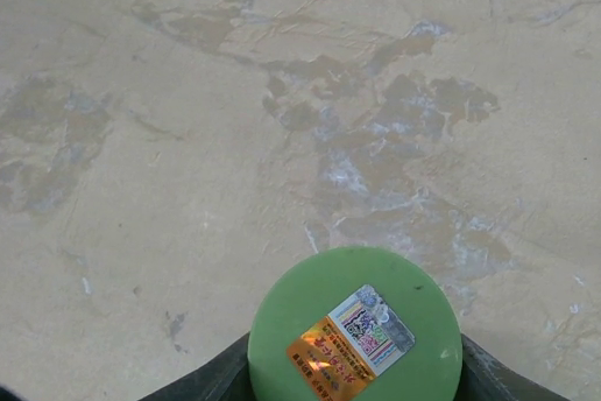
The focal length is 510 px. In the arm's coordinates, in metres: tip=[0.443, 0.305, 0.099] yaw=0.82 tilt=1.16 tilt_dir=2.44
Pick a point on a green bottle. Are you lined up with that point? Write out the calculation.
Green bottle: pixel (356, 356)
Going straight down, the gripper lands at: (359, 332)
Error right in the image ≈ 0.003 m
Error up in the image ≈ -0.011 m
Image right, in the arm's axes = (cos(yaw), sin(yaw)) = (cos(0.82), sin(0.82)) = (0.682, 0.731)
Image up, in the arm's axes = (-sin(yaw), cos(yaw)) = (-0.731, 0.682)
Move = error right × image right + error up × image up = 0.003 × (0.682, 0.731) + (-0.011) × (-0.731, 0.682) = (0.010, -0.005) m
Target = tip + move = (0.443, 0.305) + (0.010, -0.005) = (0.453, 0.300) m
Length of the move = √(0.010² + (-0.005)²) = 0.011 m
Lined up (within 0.02 m)? 0.011 < 0.02, so yes
